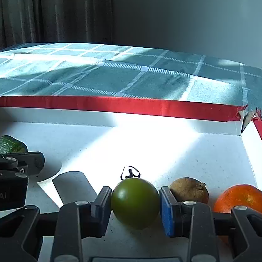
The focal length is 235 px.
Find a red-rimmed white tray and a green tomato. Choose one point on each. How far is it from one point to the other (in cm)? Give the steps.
Red-rimmed white tray: at (125, 104), depth ≈ 25.1 cm
Green tomato: at (135, 203), depth ≈ 12.8 cm
Difference across the image ≈ 7.3 cm
Depth difference = 25.1 - 12.8 = 12.3 cm
Total distance = √(difference across the image² + depth difference²) = √(7.3² + 12.3²) = 14.3 cm
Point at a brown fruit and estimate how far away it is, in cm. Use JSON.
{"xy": [190, 189], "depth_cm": 16.0}
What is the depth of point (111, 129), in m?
0.26
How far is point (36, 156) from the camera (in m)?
0.18
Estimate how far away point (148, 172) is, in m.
0.21
